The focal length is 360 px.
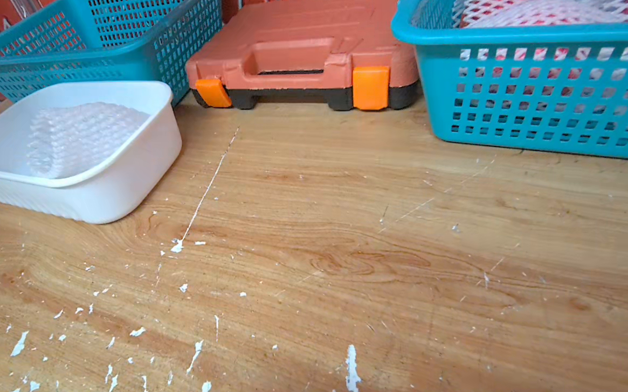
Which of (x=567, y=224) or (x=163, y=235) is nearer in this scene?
(x=567, y=224)

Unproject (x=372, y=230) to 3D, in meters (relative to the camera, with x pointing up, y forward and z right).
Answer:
(-0.026, 0.293, 0.043)

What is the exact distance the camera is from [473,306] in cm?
24.0

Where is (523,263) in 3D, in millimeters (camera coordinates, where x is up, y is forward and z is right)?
(-42, 259, 134)

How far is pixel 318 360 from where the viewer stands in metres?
0.222

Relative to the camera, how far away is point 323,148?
376 millimetres

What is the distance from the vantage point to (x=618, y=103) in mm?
276

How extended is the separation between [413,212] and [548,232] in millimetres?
87

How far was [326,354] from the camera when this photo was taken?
0.737 feet

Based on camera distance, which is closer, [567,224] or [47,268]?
[567,224]

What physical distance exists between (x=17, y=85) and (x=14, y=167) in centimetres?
12.5

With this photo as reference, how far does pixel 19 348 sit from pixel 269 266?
0.204 meters

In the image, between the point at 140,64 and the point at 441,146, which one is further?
the point at 140,64

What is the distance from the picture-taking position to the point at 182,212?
334 mm

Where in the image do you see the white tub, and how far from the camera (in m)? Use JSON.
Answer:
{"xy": [89, 197], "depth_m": 0.294}

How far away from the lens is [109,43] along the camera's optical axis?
25.64 inches

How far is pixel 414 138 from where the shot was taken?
14.45 inches

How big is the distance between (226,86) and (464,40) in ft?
0.860
